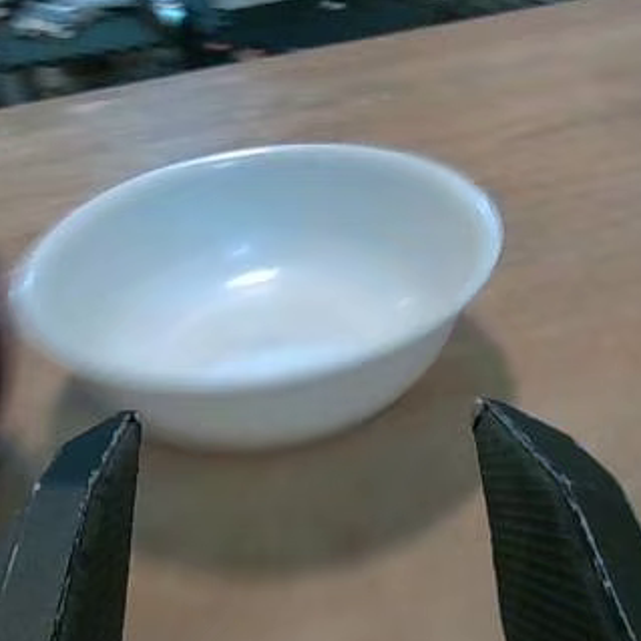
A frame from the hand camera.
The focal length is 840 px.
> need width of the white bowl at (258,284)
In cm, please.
About 13.6 cm
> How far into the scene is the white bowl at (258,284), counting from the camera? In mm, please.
About 321 mm
